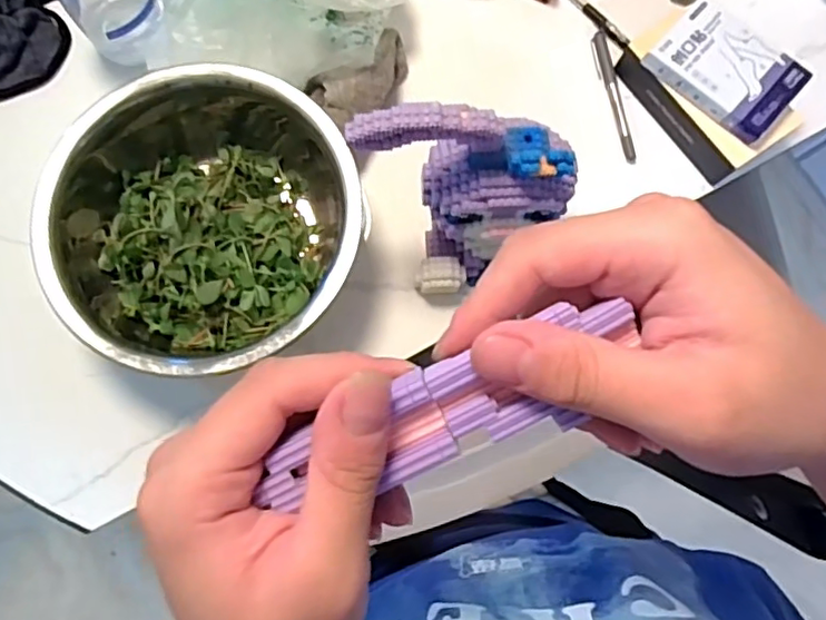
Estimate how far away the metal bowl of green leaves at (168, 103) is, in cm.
55.0
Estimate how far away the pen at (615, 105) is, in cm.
63.3
